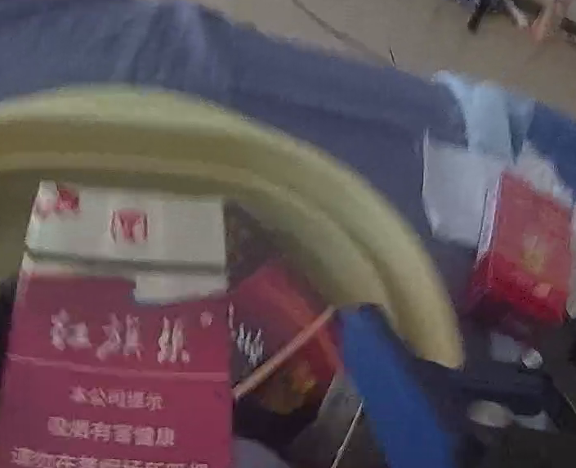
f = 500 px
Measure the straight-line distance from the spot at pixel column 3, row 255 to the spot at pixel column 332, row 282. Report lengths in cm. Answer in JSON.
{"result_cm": 13.3}
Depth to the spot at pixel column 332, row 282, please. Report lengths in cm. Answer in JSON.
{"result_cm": 21.1}
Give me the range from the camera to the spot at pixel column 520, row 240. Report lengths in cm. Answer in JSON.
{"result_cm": 24.6}
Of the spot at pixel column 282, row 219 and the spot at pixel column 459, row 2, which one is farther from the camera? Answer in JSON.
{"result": "spot at pixel column 459, row 2"}
